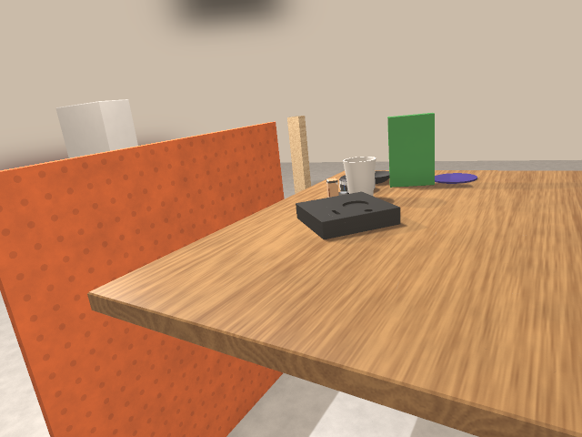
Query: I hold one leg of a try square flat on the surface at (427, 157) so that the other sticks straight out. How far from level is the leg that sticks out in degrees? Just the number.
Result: 0
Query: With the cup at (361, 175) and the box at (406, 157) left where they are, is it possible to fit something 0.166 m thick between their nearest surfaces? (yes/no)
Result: No
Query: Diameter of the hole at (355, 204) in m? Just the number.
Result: 0.049
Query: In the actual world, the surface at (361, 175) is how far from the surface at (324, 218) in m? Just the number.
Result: 0.217
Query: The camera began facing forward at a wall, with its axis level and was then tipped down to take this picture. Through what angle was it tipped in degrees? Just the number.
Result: 16
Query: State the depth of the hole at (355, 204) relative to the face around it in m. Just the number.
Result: 0.005
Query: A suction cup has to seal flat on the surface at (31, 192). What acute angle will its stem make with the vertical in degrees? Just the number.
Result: 90
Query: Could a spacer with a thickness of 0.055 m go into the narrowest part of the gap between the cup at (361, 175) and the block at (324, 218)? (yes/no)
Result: No
